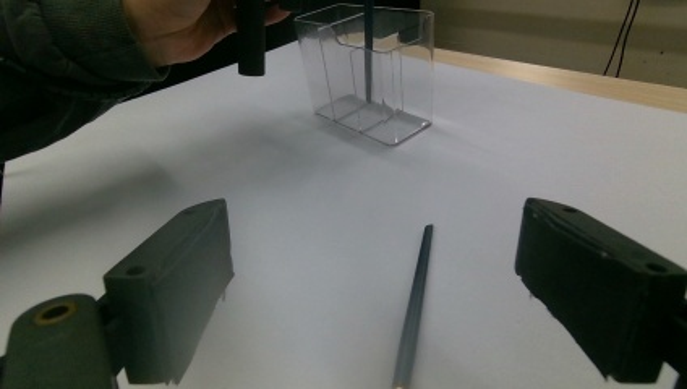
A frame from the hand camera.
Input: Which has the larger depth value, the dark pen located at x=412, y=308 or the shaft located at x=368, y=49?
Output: The shaft is the more distant one.
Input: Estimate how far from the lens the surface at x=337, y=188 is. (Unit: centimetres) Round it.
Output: I'd say 28 cm.
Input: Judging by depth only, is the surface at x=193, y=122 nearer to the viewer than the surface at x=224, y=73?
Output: Yes.
